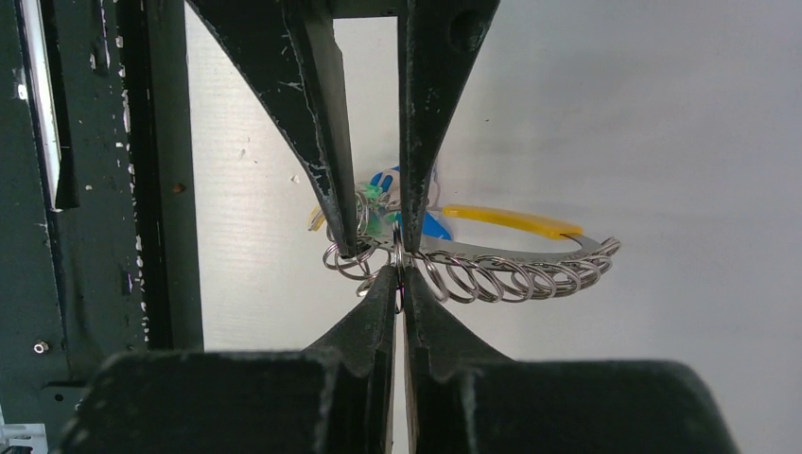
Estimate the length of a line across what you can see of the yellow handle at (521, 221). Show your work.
Real size ≈ 9.5 cm
Opposite edges: (446, 205), (577, 234)
Size in pixels = √((577 − 446)² + (234 − 205)²) = 134 px
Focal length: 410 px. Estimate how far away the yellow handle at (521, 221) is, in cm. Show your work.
Depth = focal length × real size ÷ size in pixels = 410 × 9.5 ÷ 134 = 29.1 cm
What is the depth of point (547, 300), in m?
0.300
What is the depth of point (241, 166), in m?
0.278
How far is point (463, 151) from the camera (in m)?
0.275
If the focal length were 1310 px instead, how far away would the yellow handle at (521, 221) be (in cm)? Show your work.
Depth = focal length × real size ÷ size in pixels = 1310 × 9.5 ÷ 134 = 92.9 cm
